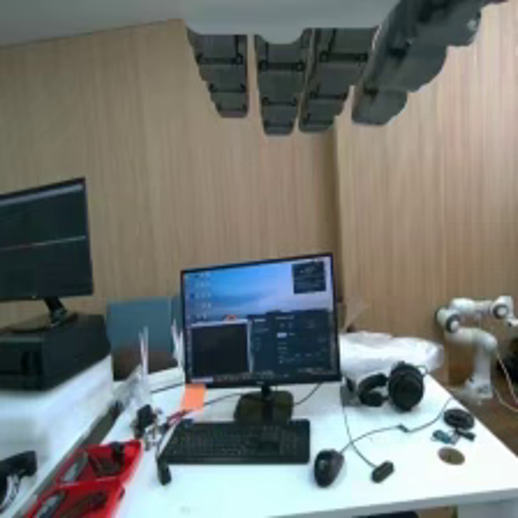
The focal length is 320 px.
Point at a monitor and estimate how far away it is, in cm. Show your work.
Location: (267, 324)
Endpoints: (185, 334), (337, 322)
Size in the image = sqrt((337 - 185)**2 + (334 - 322)**2) = 152 px
Actual size ~ 53.4 cm
Depth = focal length * actual size / size in the image = 320 * 53.4 / 152 = 112.4 cm
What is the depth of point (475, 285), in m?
2.606
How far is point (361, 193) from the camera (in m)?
2.560
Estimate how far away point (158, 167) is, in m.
2.718
